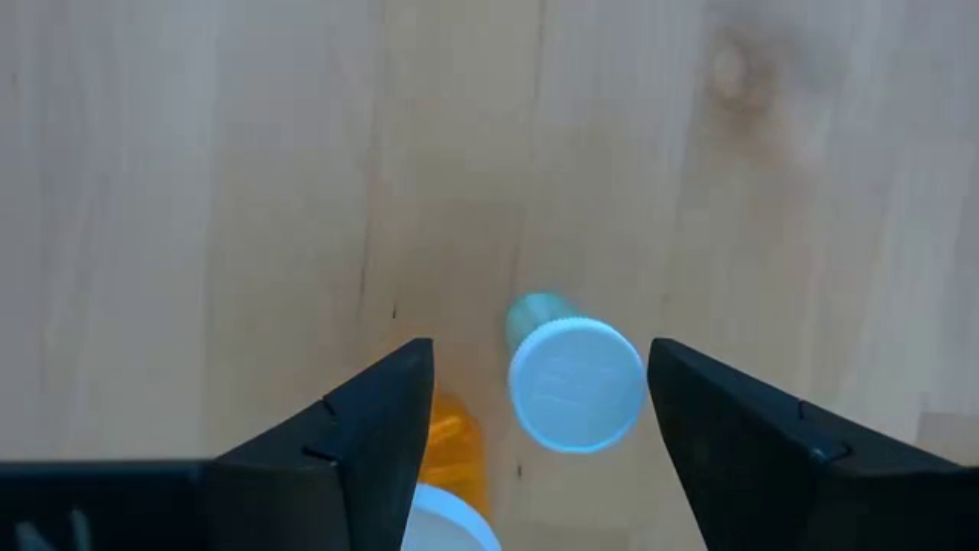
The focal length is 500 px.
[request] If a cord tied at the lens exactly reached the white cap at pixel (574, 381), would it be too short for the orange bottle at pixel (453, 436)?
[reply] yes
[request] Would the white cap at pixel (574, 381) need a longer hook than the orange bottle at pixel (453, 436) to pull it in to the camera?
[reply] no
